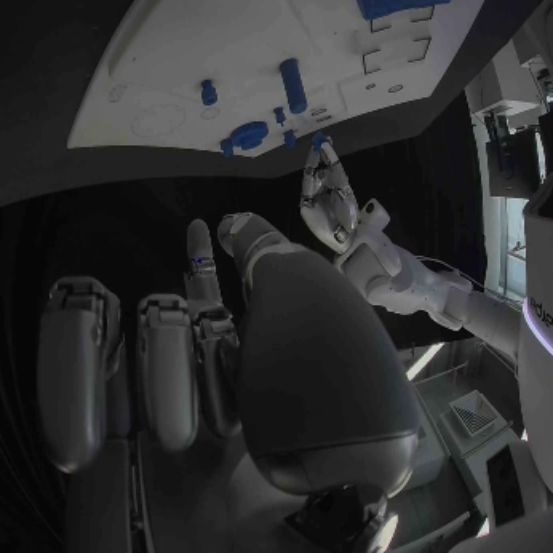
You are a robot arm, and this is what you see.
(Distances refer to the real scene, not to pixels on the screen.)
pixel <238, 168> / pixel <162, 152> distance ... 28.8 centimetres
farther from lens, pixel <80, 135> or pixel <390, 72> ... Pixel <390, 72>
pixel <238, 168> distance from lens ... 53.5 centimetres
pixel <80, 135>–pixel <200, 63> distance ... 13.5 centimetres
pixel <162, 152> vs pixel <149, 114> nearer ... Pixel <149, 114>
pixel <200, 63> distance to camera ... 11.8 centimetres
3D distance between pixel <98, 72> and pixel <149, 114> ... 8.1 centimetres
